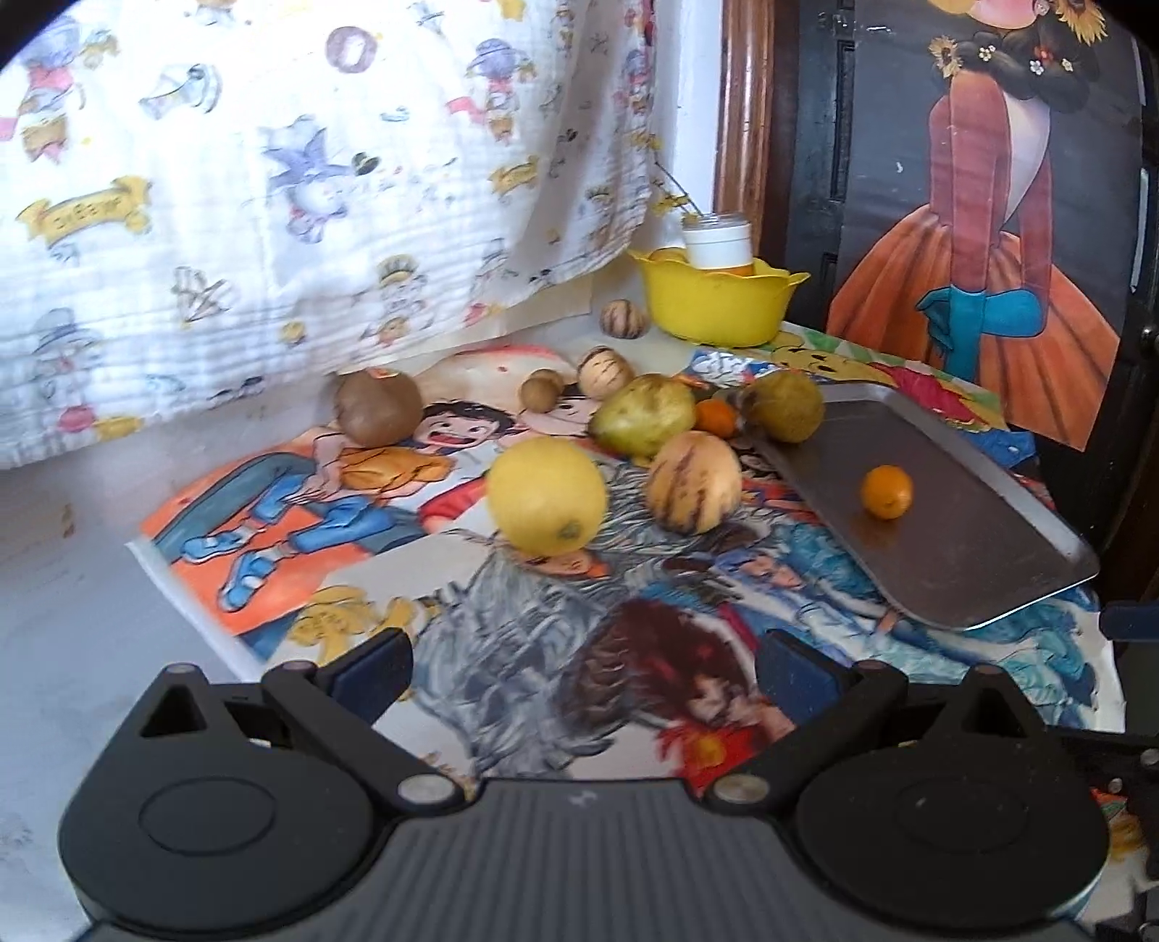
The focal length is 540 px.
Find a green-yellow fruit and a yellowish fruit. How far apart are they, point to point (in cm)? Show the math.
Green-yellow fruit: at (634, 423), depth: about 32.9 cm
Yellowish fruit: at (545, 488), depth: about 23.3 cm
Gap across the image: about 6.4 cm
Depth gap = 32.9 - 23.3 = 9.6 cm
Straight-line distance = sqrt(gap across the image^2 + depth gap^2) = sqrt(6.4^2 + 9.6^2) = 11.5 cm
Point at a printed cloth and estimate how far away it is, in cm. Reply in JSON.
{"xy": [243, 198], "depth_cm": 19.9}
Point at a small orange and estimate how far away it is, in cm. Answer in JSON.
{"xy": [887, 488], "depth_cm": 28.9}
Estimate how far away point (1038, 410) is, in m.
0.72
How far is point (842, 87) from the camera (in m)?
0.64
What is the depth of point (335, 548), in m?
0.24
